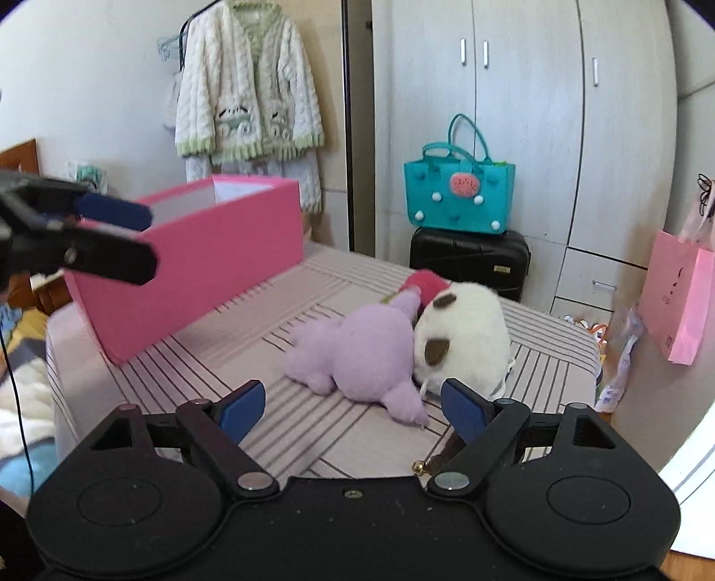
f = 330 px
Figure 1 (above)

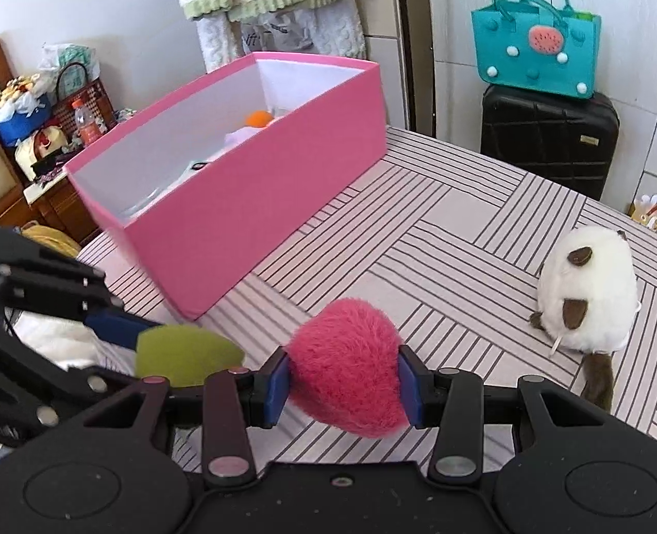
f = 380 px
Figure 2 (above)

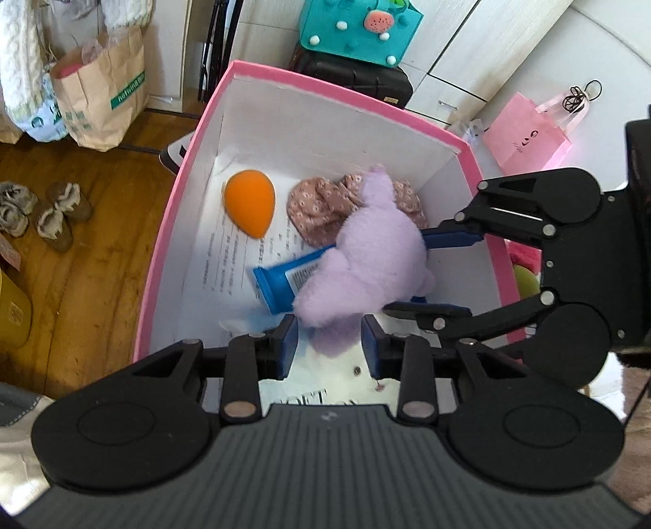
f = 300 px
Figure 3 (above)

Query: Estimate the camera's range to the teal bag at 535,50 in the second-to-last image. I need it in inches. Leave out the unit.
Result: 26.6
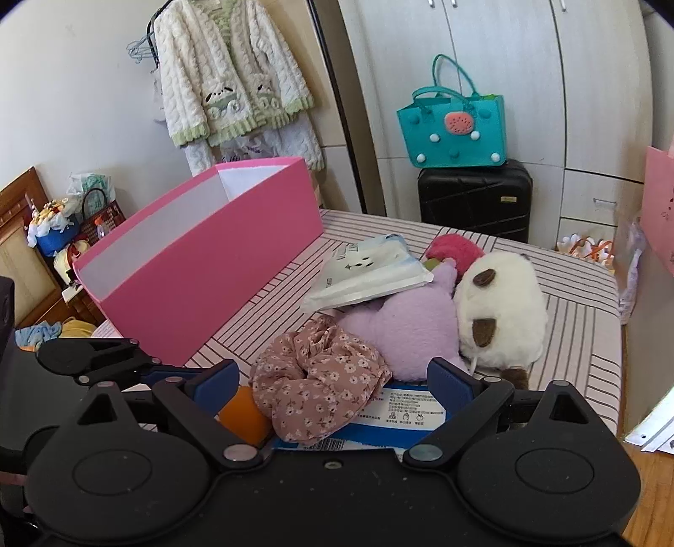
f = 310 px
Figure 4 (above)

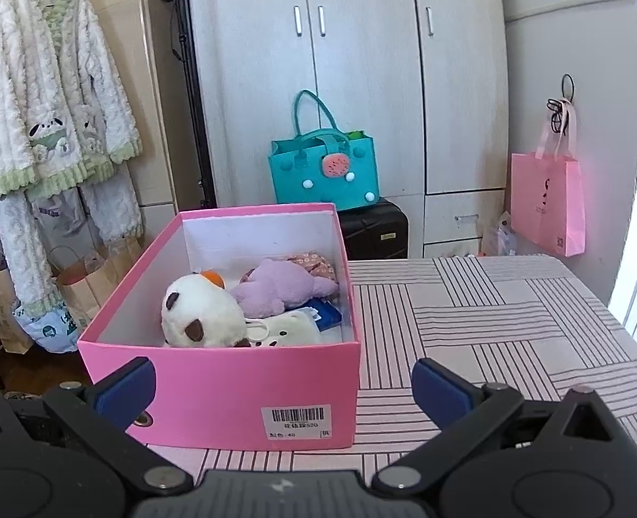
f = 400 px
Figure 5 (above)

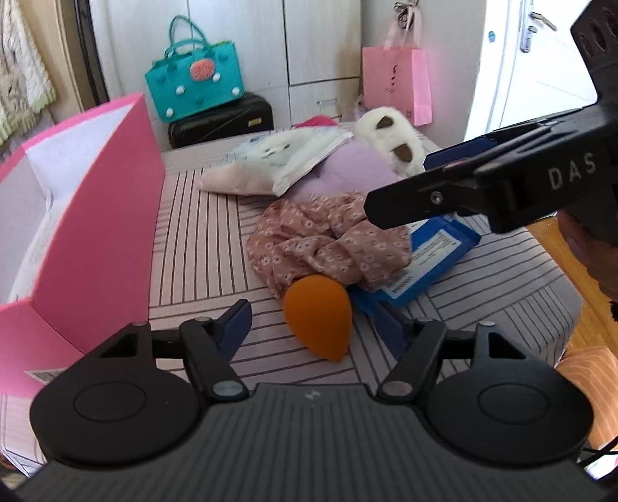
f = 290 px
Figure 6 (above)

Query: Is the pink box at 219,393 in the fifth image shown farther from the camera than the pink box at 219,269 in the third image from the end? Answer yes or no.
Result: no
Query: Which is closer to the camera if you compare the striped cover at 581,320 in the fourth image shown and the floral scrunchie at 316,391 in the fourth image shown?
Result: floral scrunchie
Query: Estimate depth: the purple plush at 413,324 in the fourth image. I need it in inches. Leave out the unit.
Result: 8.2
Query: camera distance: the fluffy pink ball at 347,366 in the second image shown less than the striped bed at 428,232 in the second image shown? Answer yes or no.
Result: yes
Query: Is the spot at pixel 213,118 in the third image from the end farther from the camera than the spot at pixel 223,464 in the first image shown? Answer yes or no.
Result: yes
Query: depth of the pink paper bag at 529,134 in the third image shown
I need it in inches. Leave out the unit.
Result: 31.5
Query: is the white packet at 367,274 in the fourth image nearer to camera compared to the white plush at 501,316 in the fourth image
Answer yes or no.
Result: no
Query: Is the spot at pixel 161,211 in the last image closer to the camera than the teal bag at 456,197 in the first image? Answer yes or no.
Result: yes
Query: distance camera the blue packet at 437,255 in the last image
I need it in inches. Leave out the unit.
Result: 8.1
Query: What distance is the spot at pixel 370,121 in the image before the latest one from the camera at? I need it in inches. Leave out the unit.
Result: 47.7
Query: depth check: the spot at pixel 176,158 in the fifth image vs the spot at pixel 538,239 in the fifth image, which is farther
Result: spot at pixel 176,158 in the fifth image
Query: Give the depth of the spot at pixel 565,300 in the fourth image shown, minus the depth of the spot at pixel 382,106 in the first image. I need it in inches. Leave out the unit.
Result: -29.3
